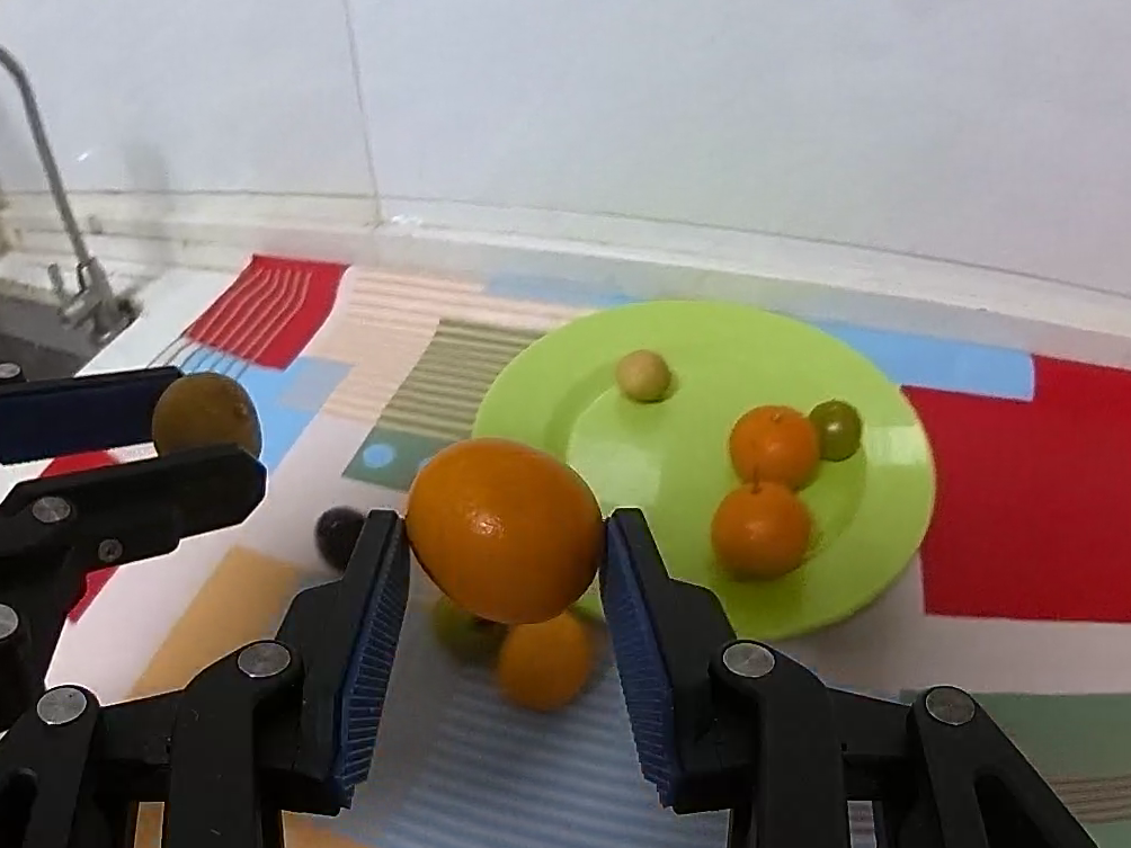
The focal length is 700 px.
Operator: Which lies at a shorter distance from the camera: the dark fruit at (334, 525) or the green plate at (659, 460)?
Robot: Closer: the dark fruit
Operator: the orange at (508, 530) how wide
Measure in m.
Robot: 0.033 m wide.
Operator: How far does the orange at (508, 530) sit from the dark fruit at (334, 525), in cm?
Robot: About 19.5 cm, straight-line.
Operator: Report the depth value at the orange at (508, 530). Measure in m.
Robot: Maybe 0.102 m.
